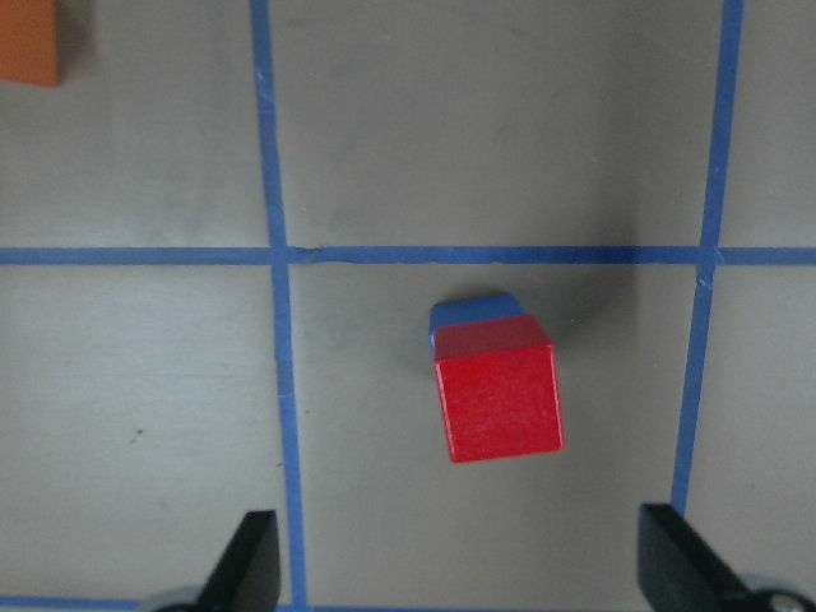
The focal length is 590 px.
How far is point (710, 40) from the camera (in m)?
0.296
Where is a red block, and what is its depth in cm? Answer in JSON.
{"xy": [497, 383], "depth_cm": 24.6}
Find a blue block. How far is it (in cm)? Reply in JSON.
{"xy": [500, 306], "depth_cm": 30.9}
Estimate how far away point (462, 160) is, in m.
0.315
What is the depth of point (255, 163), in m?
0.320
